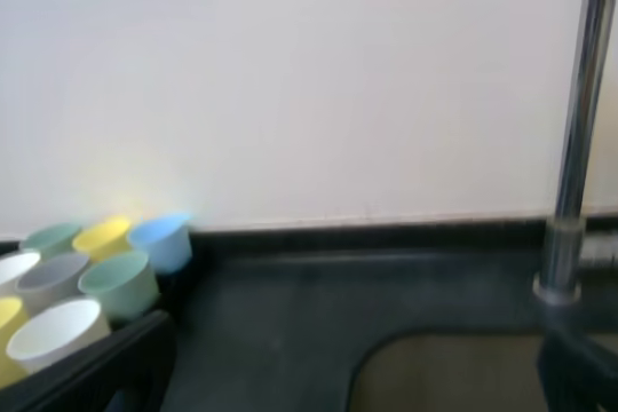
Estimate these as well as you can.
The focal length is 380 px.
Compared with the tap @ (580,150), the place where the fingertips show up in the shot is lower.
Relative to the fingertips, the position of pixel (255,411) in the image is lower.
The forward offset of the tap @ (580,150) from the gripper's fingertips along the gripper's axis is 0.249 m.
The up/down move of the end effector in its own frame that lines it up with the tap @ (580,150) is 0.037 m down.
